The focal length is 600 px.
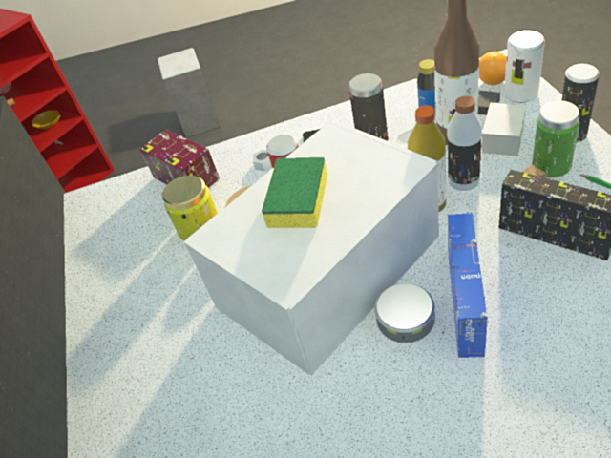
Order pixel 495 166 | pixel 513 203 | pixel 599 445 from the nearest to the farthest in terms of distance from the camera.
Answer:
1. pixel 599 445
2. pixel 513 203
3. pixel 495 166

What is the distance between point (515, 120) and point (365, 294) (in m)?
0.458

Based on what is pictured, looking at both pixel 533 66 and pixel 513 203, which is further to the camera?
pixel 533 66

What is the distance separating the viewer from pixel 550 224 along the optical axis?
2.887 ft

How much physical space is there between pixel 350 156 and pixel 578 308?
15.42 inches

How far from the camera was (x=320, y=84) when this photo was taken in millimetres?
2864

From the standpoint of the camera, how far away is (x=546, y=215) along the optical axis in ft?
2.859

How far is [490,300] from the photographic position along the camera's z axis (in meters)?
0.858

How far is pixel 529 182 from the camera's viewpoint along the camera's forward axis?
0.871 metres

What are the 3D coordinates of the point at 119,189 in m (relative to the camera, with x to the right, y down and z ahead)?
(-0.367, -0.078, 1.196)

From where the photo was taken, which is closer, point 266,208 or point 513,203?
point 266,208

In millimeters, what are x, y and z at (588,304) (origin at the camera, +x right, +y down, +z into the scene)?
(398, 107, 823)

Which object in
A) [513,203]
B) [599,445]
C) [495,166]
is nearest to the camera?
[599,445]

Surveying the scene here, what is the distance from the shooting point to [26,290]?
0.869 meters

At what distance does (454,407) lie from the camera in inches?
29.77

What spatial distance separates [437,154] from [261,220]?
293 millimetres

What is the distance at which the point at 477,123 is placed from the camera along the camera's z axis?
3.077ft

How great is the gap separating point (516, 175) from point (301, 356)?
42.0 centimetres

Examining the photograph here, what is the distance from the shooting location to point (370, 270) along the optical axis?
0.832 m

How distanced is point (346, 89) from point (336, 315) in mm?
2138

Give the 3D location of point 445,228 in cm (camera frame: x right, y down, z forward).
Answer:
(22.9, -0.1, 96.9)

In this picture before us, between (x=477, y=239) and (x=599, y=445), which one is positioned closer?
(x=599, y=445)

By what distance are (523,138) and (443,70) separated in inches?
8.48
